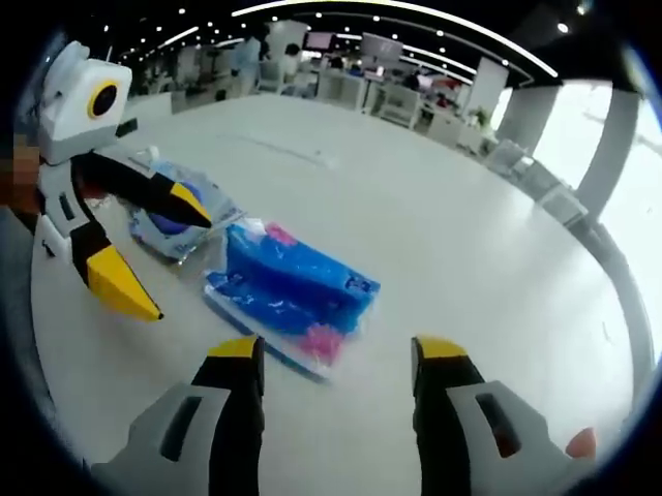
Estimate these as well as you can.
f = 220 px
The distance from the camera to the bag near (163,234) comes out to 19.5 cm.
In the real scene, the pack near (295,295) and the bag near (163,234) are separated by 17.5 cm, point to point.
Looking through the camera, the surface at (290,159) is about 37.7 cm away.
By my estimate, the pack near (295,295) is 16.5 cm from the camera.
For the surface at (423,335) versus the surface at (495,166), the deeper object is the surface at (495,166).
